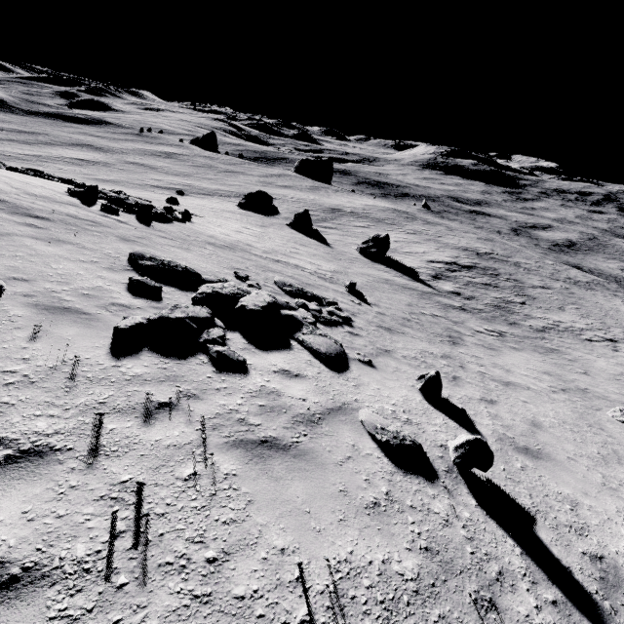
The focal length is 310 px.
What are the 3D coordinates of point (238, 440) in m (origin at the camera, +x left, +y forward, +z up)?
(0.92, 3.92, -1.61)

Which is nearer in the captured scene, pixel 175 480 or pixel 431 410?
pixel 175 480

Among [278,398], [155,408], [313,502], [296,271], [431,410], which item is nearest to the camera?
[313,502]

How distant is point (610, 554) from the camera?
15.1 feet

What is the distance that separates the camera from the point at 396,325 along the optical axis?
12719 mm

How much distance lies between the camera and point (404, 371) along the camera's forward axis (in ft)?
27.6

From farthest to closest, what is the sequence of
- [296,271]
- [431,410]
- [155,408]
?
[296,271]
[431,410]
[155,408]

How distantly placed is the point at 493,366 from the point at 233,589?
12.2 meters

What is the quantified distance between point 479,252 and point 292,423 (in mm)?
41388

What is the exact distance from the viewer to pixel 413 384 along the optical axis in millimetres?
7793

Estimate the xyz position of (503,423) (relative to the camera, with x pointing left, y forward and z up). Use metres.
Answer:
(-4.61, 7.51, -2.69)

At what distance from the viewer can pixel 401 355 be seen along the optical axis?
376 inches

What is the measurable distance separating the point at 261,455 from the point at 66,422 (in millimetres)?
2148

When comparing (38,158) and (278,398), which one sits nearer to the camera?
(278,398)

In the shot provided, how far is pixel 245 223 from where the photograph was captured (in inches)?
1062

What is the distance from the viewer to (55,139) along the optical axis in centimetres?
6819

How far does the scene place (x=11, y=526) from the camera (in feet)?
7.79

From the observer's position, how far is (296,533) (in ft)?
10.1

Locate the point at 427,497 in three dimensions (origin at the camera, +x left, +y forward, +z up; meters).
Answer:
(-1.57, 4.25, -2.53)

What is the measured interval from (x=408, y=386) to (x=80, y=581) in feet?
21.7

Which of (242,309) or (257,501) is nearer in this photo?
(257,501)

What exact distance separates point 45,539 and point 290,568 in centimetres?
196

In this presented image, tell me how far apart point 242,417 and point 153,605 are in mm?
2199
